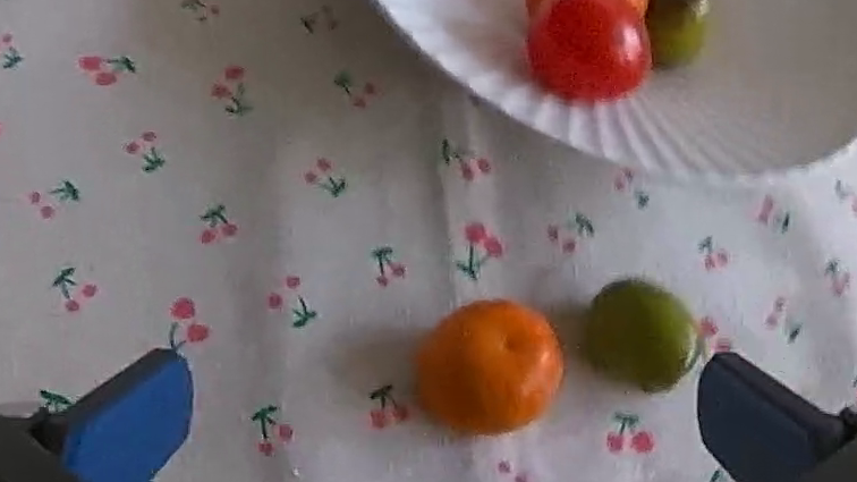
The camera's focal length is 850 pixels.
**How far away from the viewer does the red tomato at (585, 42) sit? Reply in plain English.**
The distance between the lens and the red tomato at (585, 42) is 23.7 cm.

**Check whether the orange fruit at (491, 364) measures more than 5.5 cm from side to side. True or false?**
false

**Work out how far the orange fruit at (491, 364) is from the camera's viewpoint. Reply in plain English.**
The estimated depth of the orange fruit at (491, 364) from the camera is 19.7 cm.

